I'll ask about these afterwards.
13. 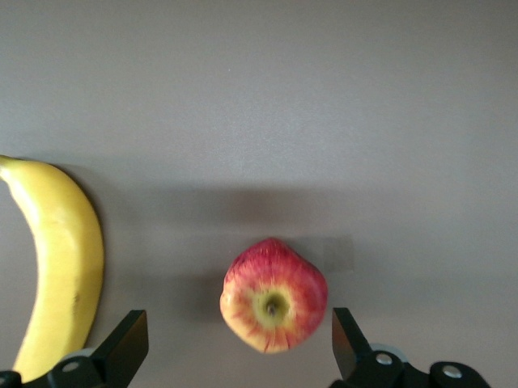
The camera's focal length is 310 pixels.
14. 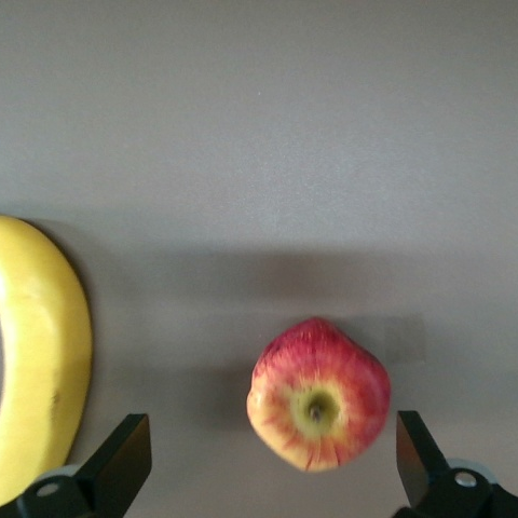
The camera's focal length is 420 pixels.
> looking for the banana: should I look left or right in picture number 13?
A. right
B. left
B.
